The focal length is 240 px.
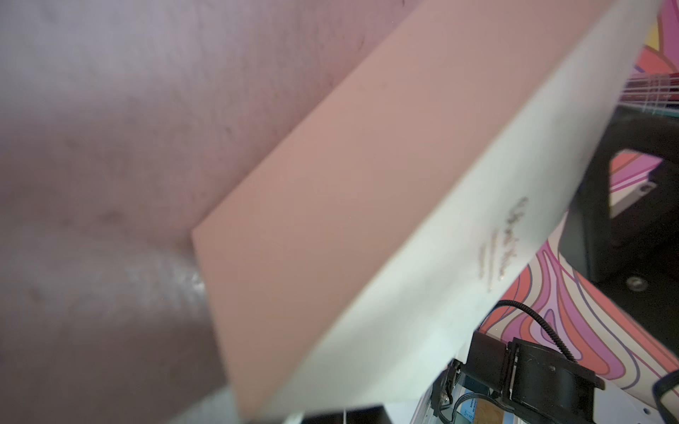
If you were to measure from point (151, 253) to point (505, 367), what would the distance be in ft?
1.374

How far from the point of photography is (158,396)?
1.91 inches

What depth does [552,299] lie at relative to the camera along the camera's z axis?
54.3 centimetres

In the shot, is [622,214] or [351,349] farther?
[622,214]

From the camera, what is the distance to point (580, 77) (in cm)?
4.7

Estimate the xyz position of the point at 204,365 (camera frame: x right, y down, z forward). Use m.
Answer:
(-0.032, 0.034, 0.055)

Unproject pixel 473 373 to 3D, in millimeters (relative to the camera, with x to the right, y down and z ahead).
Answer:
(187, 219, 335)

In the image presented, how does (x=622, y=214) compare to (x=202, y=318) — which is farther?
(x=622, y=214)

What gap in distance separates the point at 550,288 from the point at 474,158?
69.9 centimetres

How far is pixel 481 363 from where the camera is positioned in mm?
335

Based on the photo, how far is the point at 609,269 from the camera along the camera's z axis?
0.111m

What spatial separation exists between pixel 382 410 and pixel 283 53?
87mm

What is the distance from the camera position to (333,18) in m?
0.067

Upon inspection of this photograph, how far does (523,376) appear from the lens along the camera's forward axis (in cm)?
29.8

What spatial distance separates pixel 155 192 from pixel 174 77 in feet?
0.062

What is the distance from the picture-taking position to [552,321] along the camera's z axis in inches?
21.74

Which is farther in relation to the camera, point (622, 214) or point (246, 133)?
point (622, 214)
